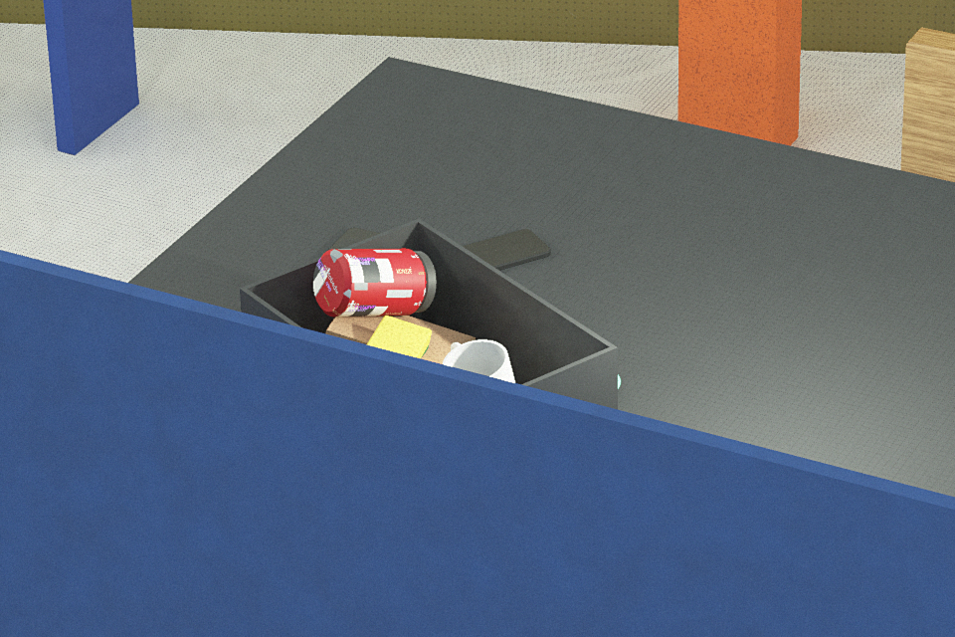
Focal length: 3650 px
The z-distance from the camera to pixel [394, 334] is 4.2 m.
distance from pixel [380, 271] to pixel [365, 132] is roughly 0.7 m
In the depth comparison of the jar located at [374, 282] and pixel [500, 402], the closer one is pixel [500, 402].
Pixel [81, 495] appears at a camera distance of 4.0 m.
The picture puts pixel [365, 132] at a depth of 4.9 m.
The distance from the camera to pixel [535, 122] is 5.0 m.
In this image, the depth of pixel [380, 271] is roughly 4.3 m.
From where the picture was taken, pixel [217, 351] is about 3.8 m away.
